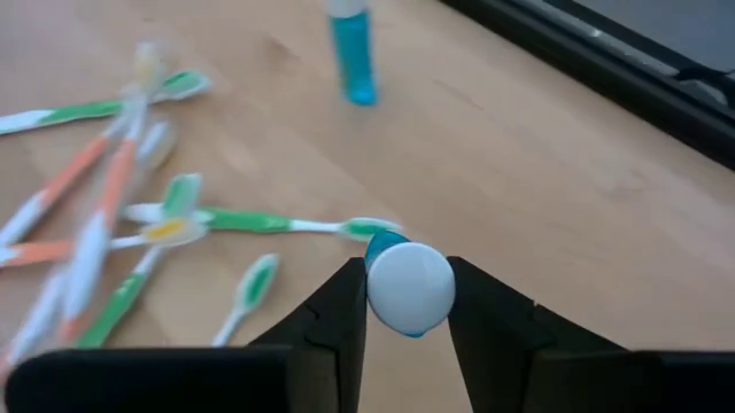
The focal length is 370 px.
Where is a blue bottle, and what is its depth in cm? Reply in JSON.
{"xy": [353, 62], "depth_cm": 22.8}
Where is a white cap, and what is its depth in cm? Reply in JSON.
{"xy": [409, 273], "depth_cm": 9.2}
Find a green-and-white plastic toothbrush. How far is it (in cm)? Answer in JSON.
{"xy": [254, 221], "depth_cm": 22.7}
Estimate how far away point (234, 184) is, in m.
0.244
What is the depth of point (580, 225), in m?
0.218
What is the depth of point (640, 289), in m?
0.202
